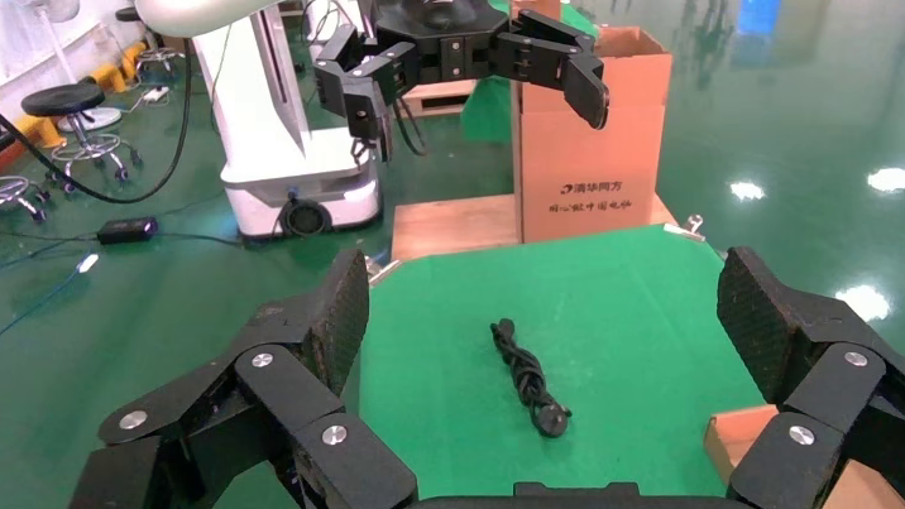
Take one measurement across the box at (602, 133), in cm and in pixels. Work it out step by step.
True span ≈ 41.1 cm
Edge pixels: (517, 136), (661, 132)
Span in the image = √((661 - 517)² + (136 - 132)²) = 144 px
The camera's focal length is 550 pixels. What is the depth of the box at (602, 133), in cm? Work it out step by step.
Depth = focal length × true span / span in the image = 550 × 41.1 / 144 = 157.0 cm
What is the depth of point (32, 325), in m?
1.934
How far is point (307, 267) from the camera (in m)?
2.145
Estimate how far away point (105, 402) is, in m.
1.636
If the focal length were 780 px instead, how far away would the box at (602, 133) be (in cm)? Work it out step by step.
Depth = focal length × true span / span in the image = 780 × 41.1 / 144 = 222.6 cm
